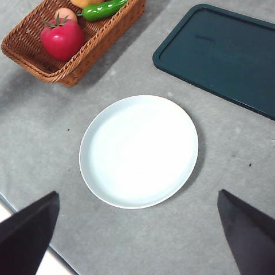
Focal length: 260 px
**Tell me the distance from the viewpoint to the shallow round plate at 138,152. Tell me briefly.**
Somewhere near 40.3 cm.

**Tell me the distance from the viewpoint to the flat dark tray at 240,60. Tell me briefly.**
Somewhere near 42.9 cm.

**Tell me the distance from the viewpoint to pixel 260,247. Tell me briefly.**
Somewhere near 8.7 cm.

